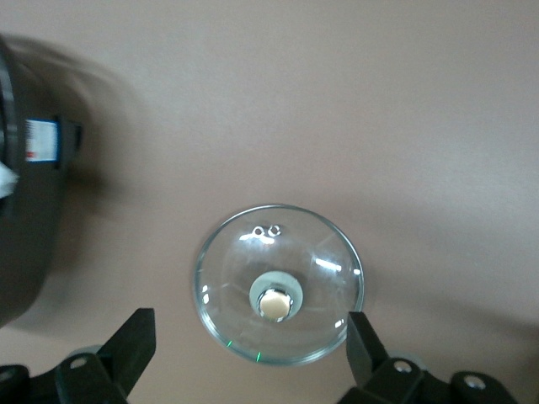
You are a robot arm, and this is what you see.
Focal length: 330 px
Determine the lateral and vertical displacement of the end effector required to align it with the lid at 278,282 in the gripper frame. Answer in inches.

0.7 in to the right and 2.4 in down

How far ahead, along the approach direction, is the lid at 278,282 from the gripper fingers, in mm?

257 mm

